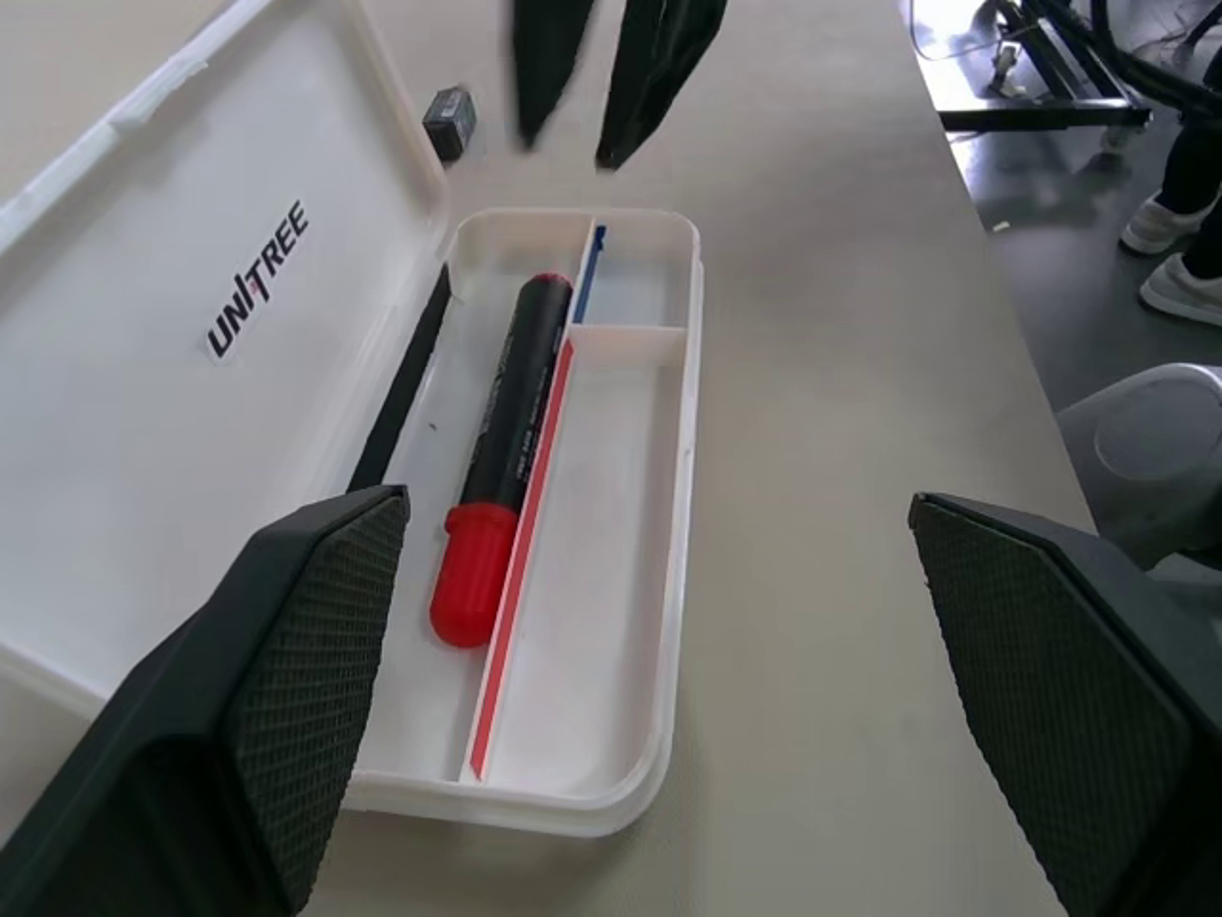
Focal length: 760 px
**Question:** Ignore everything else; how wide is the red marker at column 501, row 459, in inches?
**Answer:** I'd say 0.6 inches.

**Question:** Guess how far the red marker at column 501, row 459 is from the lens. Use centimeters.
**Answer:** Around 19.9 centimeters.

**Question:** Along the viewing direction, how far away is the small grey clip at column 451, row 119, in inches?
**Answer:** Roughly 11.7 inches from the viewpoint.

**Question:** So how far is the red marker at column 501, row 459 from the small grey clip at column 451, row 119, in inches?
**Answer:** Roughly 6.7 inches in a straight line.

